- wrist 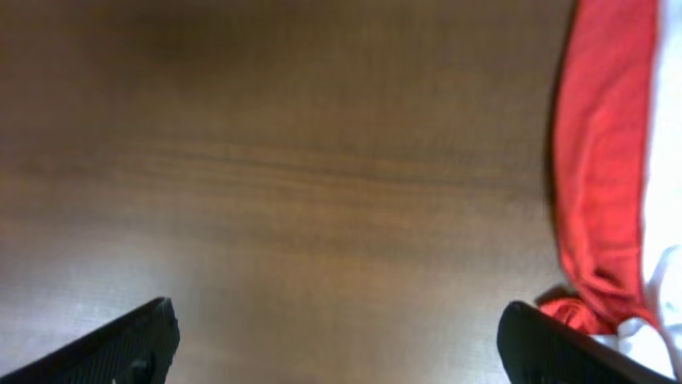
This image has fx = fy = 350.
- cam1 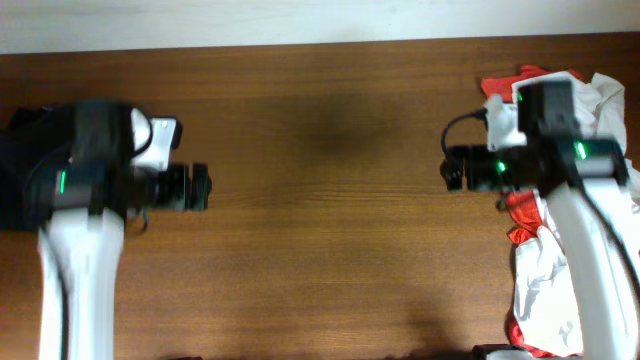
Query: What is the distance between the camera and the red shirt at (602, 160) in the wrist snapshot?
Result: 27.7 cm.
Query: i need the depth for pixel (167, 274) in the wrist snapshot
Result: 34.8 cm.
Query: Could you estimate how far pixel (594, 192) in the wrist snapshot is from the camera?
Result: 27.8 cm.
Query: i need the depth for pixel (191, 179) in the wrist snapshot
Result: 34.3 cm.
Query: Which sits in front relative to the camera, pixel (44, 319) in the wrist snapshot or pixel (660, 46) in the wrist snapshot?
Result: Pixel (660, 46) in the wrist snapshot.
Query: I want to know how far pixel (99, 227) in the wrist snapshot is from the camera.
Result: 36.2 cm.
